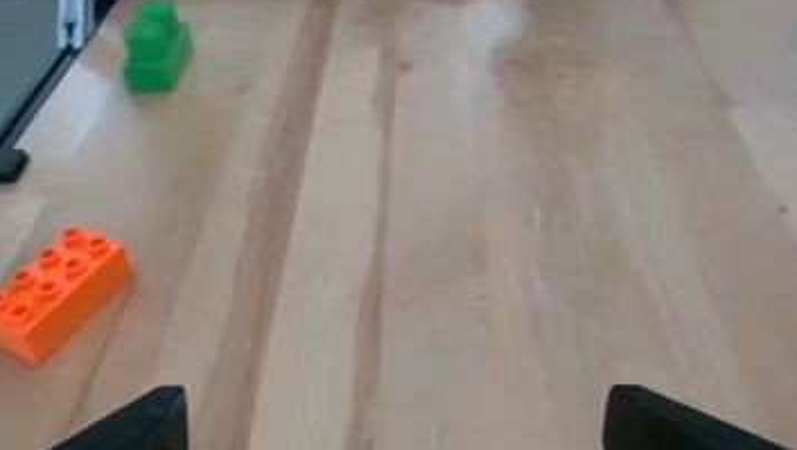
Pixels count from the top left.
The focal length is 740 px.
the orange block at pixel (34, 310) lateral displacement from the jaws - 131 millimetres to the left
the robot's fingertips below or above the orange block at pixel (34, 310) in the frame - below
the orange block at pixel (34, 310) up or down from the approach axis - down
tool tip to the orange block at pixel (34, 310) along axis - 186 millimetres
